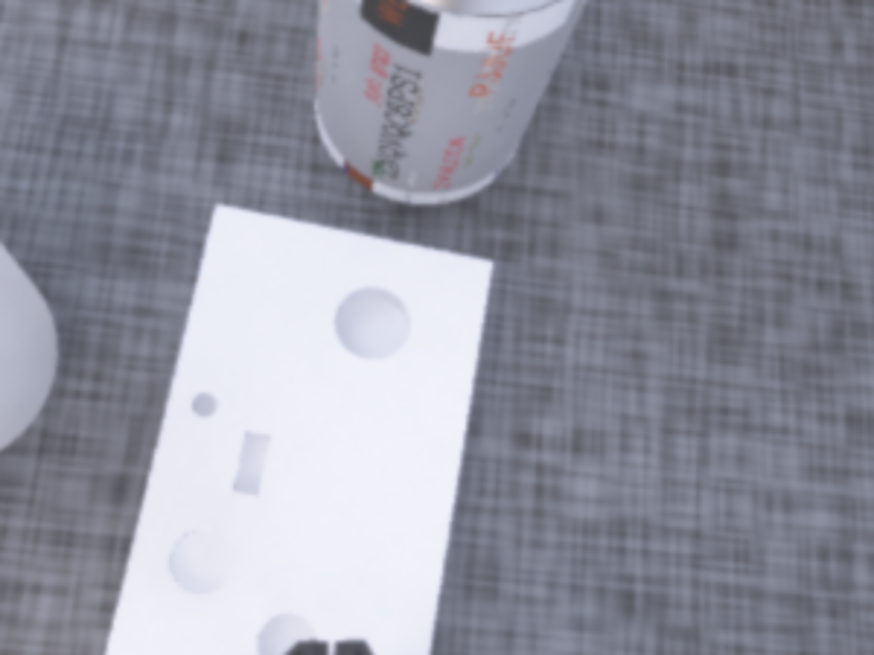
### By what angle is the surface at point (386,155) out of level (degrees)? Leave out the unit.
90

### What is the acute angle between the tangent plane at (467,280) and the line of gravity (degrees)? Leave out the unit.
90

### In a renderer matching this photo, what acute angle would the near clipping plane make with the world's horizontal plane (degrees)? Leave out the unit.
20

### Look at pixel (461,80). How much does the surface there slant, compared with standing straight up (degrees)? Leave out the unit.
0

